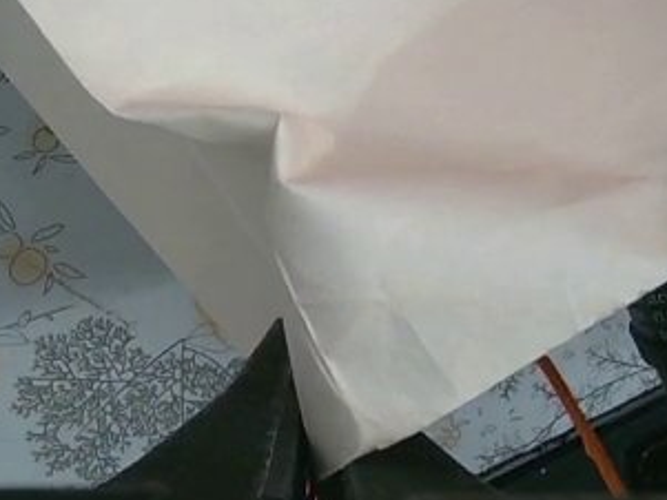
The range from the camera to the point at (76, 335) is 291 millimetres.
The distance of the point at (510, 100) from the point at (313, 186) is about 38 millimetres.
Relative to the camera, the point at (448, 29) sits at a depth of 129 millimetres.
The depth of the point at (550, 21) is 132 millimetres.
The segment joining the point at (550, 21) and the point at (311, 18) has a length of 37 millimetres.
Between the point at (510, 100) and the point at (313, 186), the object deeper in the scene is the point at (510, 100).
